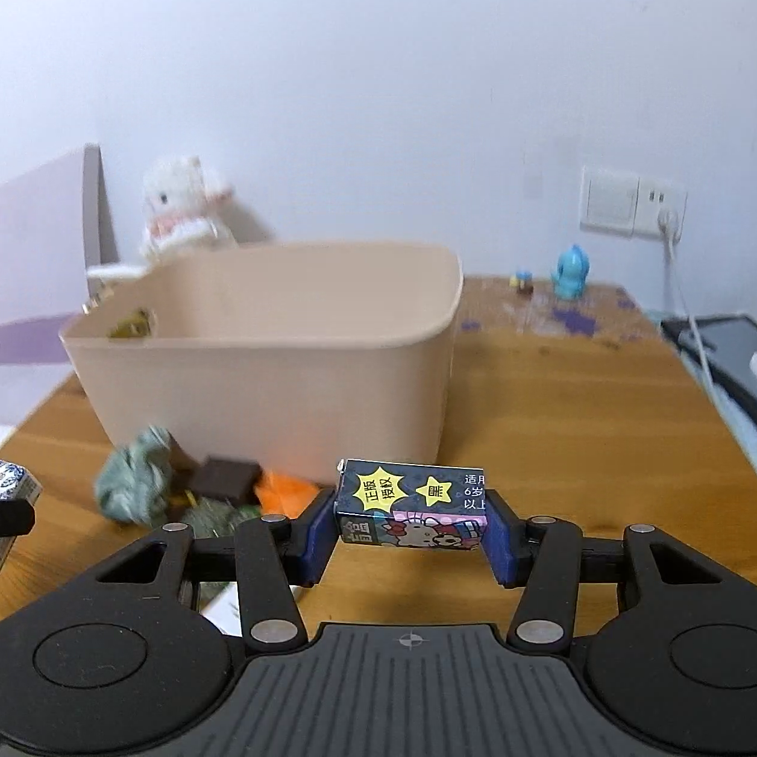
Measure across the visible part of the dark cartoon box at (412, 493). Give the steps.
Physical size ≈ 2.6 cm
Edges: (408, 547), (415, 464)
Size in pixels = √((415 − 408)² + (547 − 464)²) = 83 px
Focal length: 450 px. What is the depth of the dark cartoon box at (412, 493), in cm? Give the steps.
Depth = focal length × physical size / size in pixels = 450 × 2.6 / 83 = 14.1 cm
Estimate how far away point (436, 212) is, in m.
0.615
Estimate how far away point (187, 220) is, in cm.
53.0
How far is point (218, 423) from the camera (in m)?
0.267
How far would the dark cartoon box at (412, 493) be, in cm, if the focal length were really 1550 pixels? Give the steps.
Depth = focal length × physical size / size in pixels = 1550 × 2.6 / 83 = 48.6 cm
